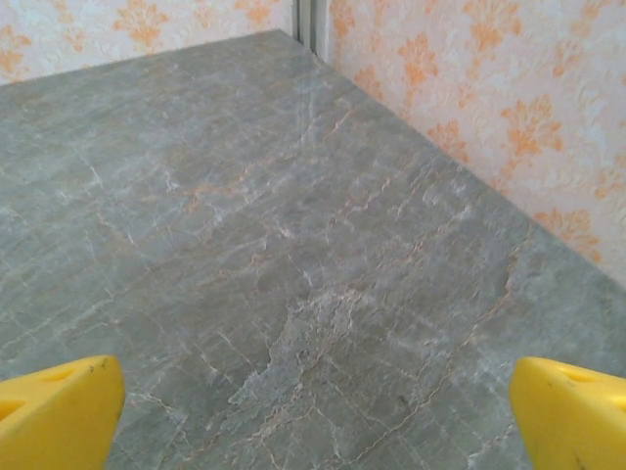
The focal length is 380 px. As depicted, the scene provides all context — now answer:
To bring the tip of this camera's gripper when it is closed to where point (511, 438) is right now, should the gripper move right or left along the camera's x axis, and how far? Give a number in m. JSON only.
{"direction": "right", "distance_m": 0.094}

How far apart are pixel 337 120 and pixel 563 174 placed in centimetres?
19.7

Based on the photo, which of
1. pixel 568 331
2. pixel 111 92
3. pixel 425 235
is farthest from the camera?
pixel 111 92

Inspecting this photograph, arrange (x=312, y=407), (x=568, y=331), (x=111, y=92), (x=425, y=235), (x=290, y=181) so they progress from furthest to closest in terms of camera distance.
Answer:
(x=111, y=92)
(x=290, y=181)
(x=425, y=235)
(x=568, y=331)
(x=312, y=407)

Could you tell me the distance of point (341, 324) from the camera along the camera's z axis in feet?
0.731

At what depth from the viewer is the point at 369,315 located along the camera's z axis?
0.227 metres

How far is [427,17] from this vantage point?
0.359 metres

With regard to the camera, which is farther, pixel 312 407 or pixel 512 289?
pixel 512 289

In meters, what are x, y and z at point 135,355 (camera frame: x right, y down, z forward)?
(-0.099, 0.068, 0.207)

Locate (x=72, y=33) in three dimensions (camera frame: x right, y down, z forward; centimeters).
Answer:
(-26.1, -21.1, 40.5)

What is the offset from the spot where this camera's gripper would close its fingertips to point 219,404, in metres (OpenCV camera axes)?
(-0.049, 0.052, 0.098)

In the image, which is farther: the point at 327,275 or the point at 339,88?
the point at 339,88

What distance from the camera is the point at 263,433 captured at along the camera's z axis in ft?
0.600

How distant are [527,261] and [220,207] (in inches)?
8.66

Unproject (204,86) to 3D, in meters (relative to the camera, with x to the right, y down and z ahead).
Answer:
(-0.119, -0.155, 0.406)

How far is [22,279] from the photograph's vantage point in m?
0.237

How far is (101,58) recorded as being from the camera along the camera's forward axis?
0.432 meters

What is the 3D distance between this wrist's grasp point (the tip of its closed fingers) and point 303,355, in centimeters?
12.1

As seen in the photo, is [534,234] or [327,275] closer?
[327,275]

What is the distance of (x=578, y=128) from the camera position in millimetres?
275

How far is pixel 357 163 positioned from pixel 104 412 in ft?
0.892

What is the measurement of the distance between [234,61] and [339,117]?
16.9 cm

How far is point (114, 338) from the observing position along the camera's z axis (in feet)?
0.701

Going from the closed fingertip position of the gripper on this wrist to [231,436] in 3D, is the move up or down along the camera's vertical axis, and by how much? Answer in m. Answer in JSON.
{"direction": "down", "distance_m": 0.062}

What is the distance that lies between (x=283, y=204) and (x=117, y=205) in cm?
12.3

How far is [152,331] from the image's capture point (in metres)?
0.217
